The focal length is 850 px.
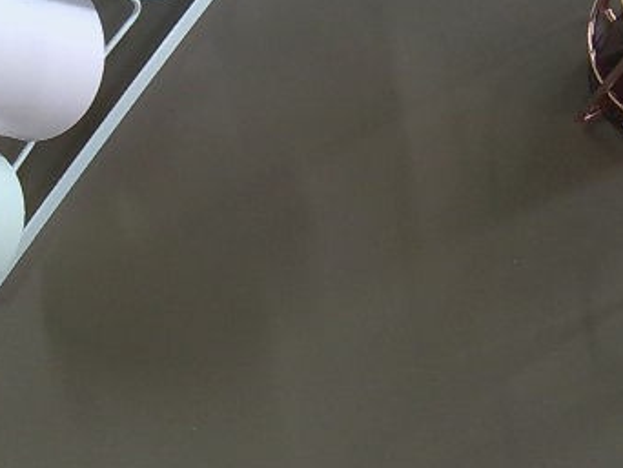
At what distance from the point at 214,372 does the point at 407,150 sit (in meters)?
0.148

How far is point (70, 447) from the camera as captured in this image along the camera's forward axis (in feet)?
1.402

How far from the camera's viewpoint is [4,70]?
31.5 centimetres

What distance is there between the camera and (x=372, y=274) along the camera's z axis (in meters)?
0.422

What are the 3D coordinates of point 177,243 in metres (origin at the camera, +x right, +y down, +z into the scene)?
(-0.069, 0.005, 0.436)

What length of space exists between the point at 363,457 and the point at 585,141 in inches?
7.46

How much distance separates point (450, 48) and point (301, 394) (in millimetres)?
190

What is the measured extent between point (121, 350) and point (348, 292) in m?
0.120

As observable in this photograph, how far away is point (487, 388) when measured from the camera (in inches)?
16.08

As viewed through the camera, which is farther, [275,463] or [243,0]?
[243,0]

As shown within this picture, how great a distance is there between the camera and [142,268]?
1.430 feet

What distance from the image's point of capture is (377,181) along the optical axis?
16.86 inches

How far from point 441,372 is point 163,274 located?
0.487 ft

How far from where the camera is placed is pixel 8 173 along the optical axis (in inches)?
13.91

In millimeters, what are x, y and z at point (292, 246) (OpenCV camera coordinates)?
(-10, 6, 429)

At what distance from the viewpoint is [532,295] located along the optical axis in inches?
16.23

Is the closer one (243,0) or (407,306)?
(407,306)

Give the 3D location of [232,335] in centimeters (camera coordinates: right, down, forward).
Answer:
(-4.0, 5.1, 42.6)

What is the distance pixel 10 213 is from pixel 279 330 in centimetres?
14.5

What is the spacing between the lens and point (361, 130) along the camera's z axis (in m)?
0.433
